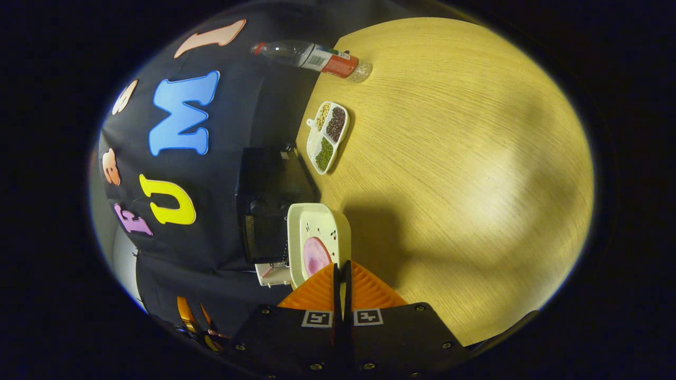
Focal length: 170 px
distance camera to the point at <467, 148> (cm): 11.4
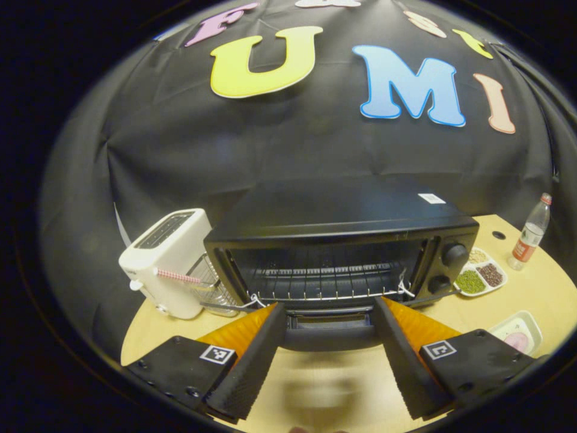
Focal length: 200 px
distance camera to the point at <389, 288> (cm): 27.5
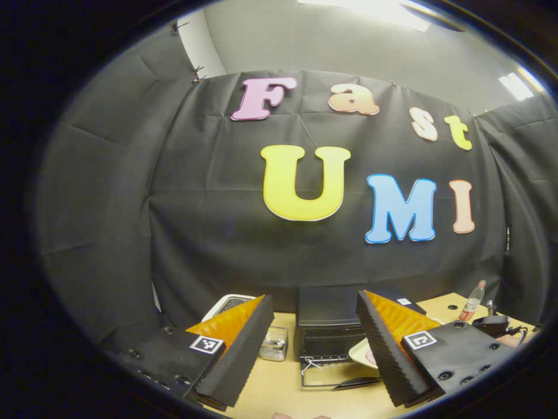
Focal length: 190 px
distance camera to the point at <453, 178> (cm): 62.0
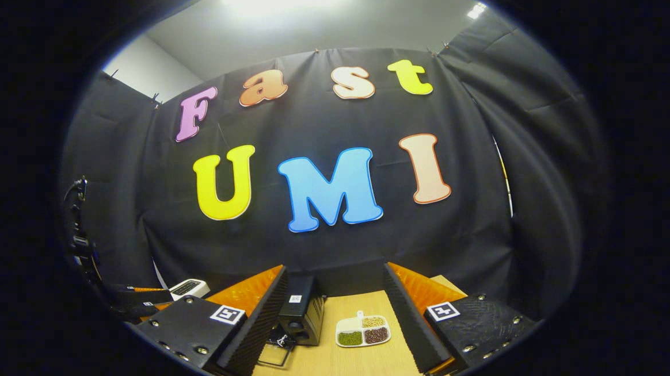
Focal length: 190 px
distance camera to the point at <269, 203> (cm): 66.8
